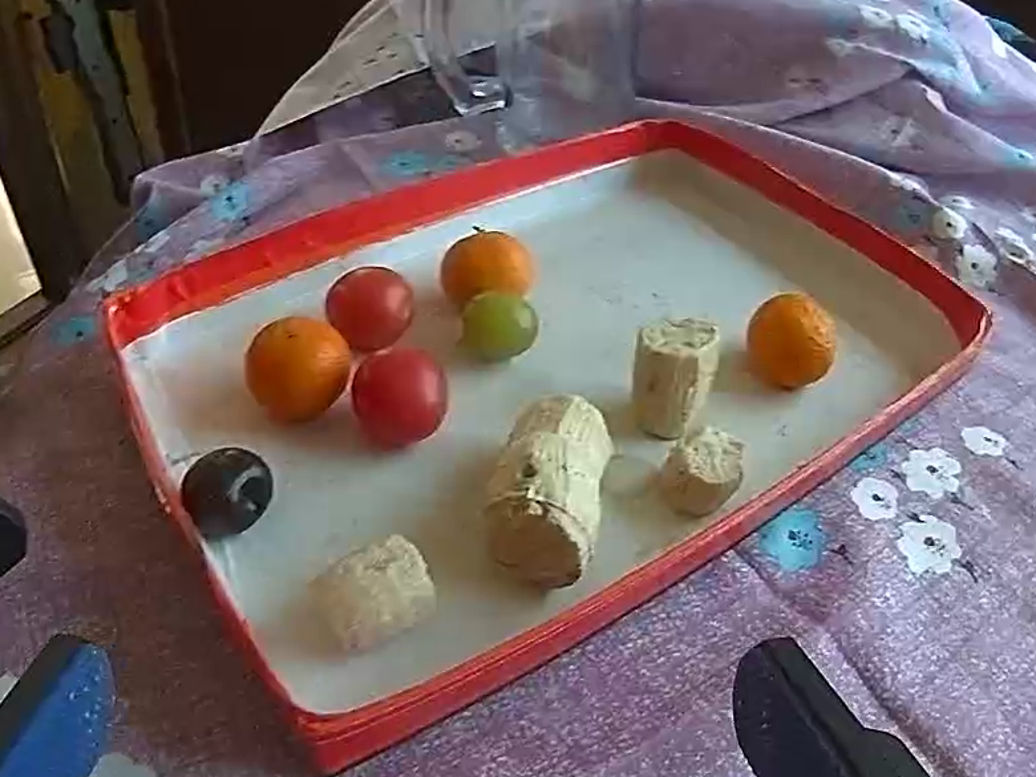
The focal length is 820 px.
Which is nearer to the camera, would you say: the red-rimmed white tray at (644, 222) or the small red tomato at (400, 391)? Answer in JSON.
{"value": "small red tomato"}
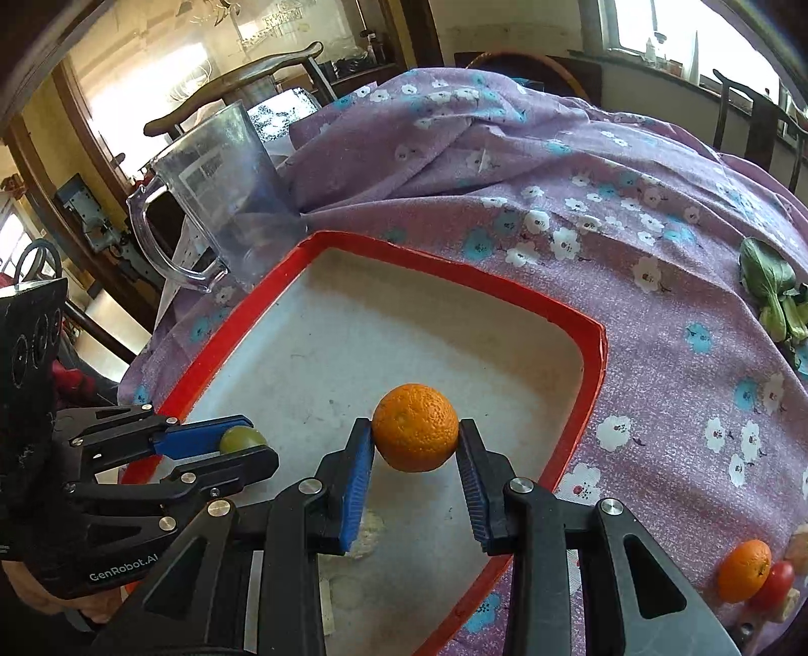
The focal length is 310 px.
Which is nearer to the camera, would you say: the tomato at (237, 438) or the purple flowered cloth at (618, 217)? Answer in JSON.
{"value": "tomato"}
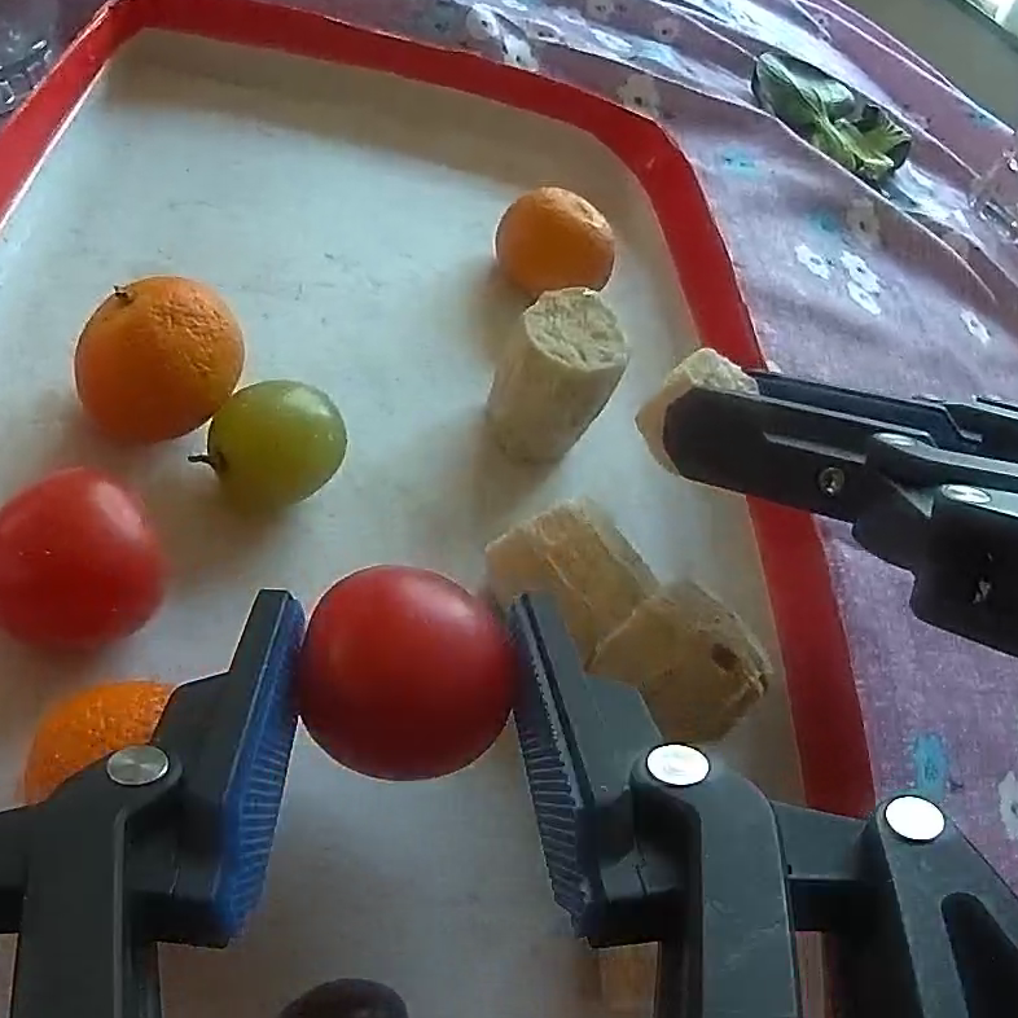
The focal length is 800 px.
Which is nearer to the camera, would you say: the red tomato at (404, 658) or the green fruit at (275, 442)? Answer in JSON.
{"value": "red tomato"}
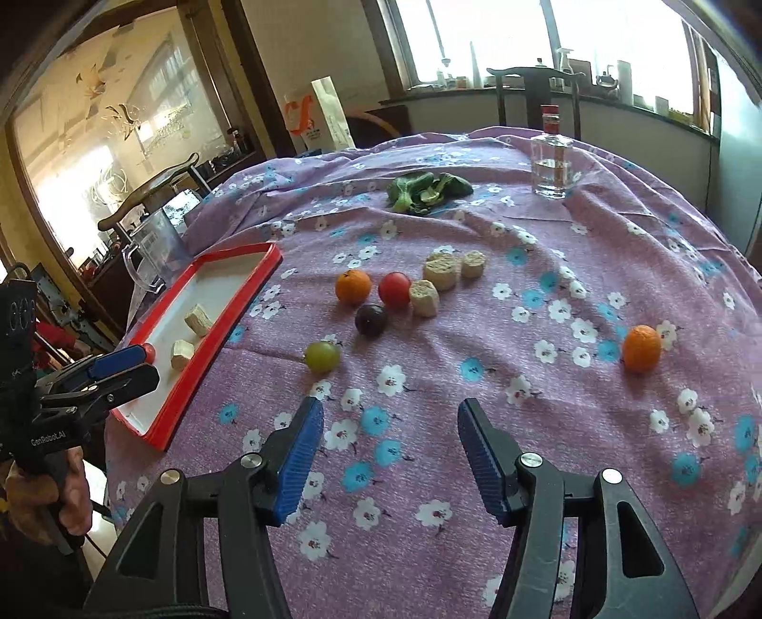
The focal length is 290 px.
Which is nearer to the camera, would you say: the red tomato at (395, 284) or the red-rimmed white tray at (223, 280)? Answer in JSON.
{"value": "red tomato"}
